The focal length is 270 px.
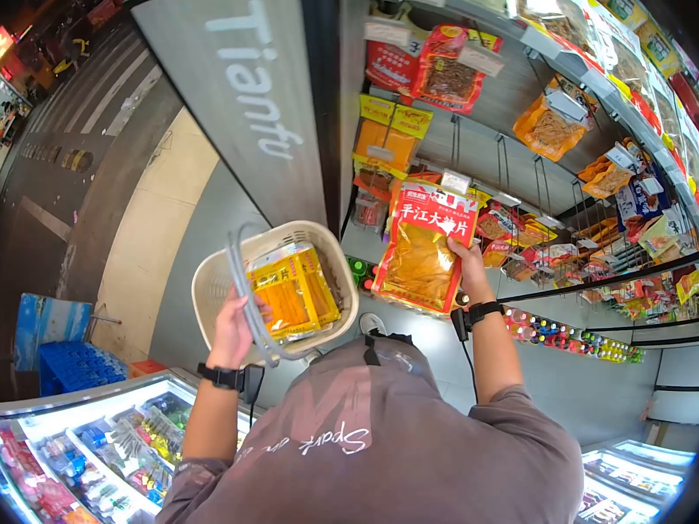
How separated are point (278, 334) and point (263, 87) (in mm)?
605

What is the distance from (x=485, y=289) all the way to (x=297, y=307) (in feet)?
1.54

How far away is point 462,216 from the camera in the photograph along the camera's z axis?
522 mm

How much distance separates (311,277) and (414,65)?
61.4 cm

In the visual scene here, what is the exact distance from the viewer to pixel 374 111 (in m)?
0.70

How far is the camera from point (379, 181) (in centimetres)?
103.7

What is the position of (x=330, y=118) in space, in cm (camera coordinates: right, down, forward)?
(-2.9, -22.8, 38.1)

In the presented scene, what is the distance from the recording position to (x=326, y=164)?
533 millimetres

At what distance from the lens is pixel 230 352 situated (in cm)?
38.2

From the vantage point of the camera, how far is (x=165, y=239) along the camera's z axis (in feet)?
7.09

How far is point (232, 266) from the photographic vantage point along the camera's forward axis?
45.7cm

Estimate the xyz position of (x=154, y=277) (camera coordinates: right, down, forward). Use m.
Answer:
(-1.633, 0.141, 1.818)

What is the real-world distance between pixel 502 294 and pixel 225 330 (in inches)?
57.14

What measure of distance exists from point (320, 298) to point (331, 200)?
0.899 feet

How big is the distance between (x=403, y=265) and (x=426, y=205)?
5.13 inches

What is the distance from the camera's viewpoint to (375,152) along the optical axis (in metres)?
0.53

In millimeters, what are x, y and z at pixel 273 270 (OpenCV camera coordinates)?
(-213, 24, 730)

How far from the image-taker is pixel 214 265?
688mm
